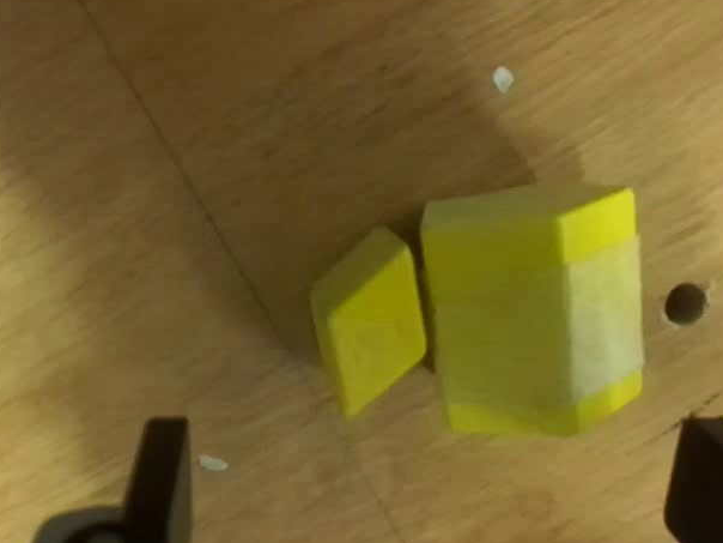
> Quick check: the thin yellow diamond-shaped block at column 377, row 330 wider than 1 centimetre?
yes
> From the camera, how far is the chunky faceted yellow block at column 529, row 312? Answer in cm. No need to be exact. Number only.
16
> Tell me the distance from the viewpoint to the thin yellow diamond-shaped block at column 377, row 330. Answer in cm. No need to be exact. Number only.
17
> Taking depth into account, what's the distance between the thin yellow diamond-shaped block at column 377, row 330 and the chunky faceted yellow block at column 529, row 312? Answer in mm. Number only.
28
